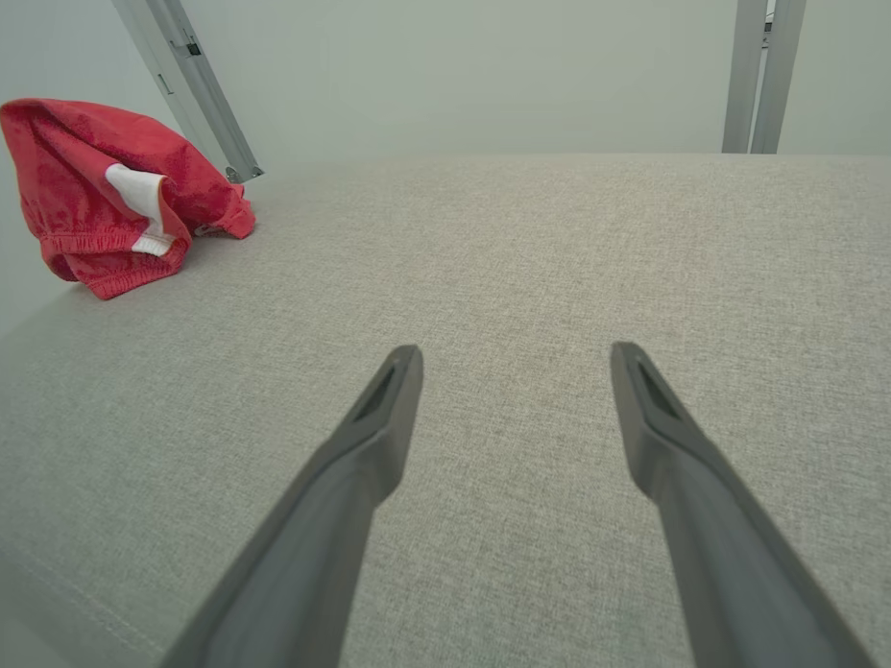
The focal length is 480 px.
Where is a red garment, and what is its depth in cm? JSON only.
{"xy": [122, 189], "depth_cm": 34.6}
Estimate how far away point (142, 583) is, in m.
0.215
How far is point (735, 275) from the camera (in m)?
0.265
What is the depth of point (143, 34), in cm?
80.6
